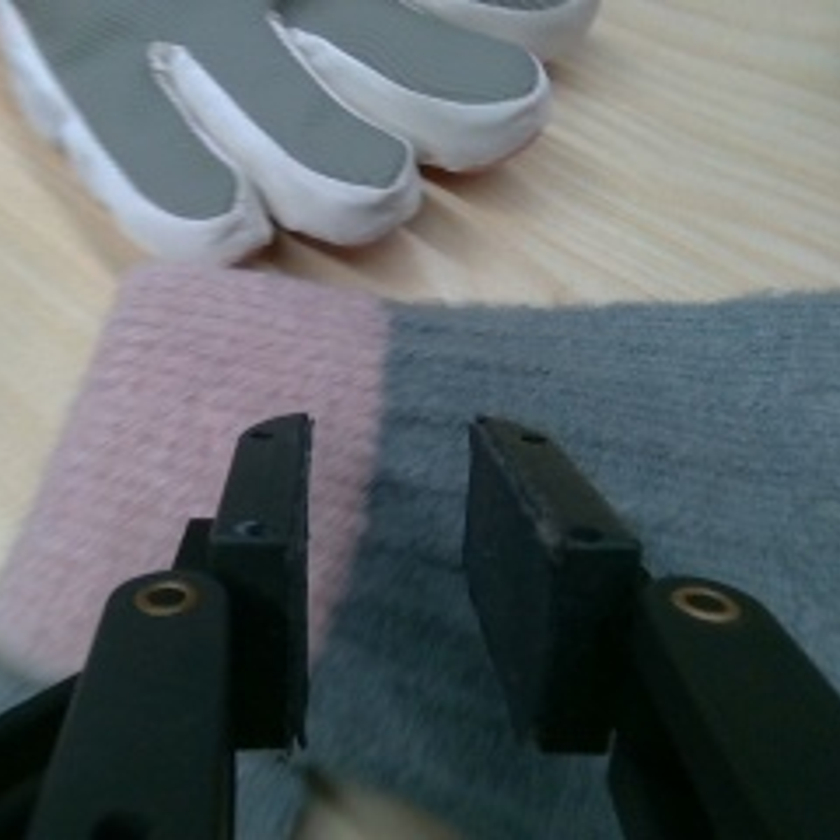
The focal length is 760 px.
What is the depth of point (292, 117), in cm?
15.3
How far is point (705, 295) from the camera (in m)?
0.16
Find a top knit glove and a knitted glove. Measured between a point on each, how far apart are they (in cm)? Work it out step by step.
Top knit glove: pixel (239, 113), depth ≈ 15.5 cm
Knitted glove: pixel (733, 414), depth ≈ 13.5 cm
Difference in the image plane ≈ 10.9 cm
Depth difference = 15.5 - 13.5 = 2.0 cm
Total distance = √(difference in the image plane² + depth difference²) = √(10.9² + 2.0²) = 11.1 cm
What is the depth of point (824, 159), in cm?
17.3
